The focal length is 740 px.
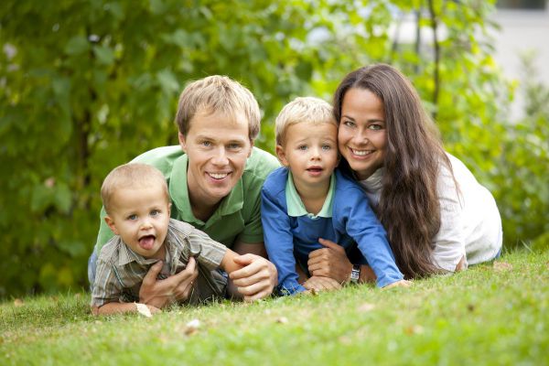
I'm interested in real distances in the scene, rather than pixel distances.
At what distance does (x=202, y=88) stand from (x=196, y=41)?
6.32 feet

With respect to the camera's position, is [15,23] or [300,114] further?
[15,23]

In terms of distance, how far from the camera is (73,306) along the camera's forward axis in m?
4.77

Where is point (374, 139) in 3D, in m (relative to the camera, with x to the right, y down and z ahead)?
(0.59, -0.26, 4.38)

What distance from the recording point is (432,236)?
4484mm

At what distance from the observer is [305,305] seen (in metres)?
3.61

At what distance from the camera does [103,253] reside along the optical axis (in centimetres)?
424

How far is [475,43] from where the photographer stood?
734 cm

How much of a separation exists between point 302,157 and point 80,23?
10.1ft

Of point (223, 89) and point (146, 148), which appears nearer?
point (223, 89)

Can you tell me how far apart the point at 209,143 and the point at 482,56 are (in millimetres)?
4836

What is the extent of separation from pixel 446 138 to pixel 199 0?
2862mm

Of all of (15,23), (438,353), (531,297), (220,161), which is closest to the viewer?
(438,353)

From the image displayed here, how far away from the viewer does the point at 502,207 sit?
8609mm

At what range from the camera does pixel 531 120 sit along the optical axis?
29.7 ft

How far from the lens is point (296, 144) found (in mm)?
4445

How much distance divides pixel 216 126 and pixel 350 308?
59.1 inches

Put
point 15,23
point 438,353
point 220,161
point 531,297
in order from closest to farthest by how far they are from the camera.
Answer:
point 438,353 → point 531,297 → point 220,161 → point 15,23

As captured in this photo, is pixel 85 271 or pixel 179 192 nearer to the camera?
pixel 179 192

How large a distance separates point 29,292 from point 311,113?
161 inches

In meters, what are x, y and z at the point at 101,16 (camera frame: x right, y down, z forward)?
(-1.46, -1.40, 6.26)

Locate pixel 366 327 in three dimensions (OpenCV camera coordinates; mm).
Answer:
(360, 564, 2904)

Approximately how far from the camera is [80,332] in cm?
357
